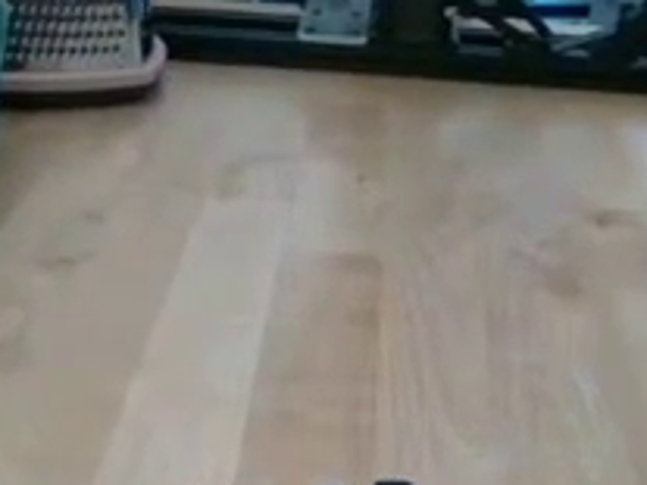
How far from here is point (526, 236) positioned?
1.739 feet

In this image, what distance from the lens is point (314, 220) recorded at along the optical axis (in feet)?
1.740

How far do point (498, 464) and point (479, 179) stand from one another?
0.260 metres

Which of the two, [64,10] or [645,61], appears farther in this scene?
[645,61]

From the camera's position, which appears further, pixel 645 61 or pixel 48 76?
pixel 645 61

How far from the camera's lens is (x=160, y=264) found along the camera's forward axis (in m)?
0.477

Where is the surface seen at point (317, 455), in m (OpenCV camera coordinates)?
(-0.003, 0.076, 0.355)

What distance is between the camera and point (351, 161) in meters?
0.604

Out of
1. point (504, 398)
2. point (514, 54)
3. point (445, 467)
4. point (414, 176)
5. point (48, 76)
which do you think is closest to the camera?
point (445, 467)

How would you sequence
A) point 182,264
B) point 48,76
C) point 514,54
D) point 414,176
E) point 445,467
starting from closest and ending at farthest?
point 445,467 → point 182,264 → point 414,176 → point 48,76 → point 514,54

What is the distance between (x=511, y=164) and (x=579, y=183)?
42 mm

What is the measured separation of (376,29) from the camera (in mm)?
760

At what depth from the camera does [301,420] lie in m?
0.374

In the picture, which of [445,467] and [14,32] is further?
[14,32]

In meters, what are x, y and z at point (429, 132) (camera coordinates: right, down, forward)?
(0.066, -0.068, 0.654)

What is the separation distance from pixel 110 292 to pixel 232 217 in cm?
9.9

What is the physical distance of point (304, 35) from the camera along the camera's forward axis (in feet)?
2.479

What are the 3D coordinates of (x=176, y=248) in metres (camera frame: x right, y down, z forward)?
(-0.072, 0.004, 0.492)

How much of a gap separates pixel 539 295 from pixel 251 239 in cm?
14.2

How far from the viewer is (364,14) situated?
2.623ft

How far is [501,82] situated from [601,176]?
0.168 metres

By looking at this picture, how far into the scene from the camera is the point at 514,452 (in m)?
0.365

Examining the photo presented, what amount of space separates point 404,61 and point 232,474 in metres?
0.466
